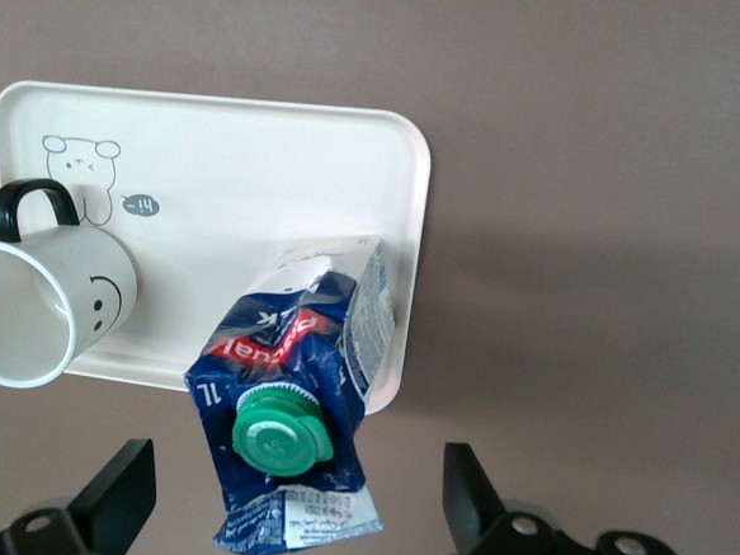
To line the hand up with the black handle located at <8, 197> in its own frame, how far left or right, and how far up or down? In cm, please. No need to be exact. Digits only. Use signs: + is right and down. [-19, -9]
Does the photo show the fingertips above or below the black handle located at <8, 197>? Below.
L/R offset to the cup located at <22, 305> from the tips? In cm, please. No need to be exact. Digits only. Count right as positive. -22
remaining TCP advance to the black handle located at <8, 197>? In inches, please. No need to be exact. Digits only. 6
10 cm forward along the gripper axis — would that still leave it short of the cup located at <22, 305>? Yep.
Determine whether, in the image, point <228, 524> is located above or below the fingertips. Below.
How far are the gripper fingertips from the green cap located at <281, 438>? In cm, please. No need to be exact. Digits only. 1
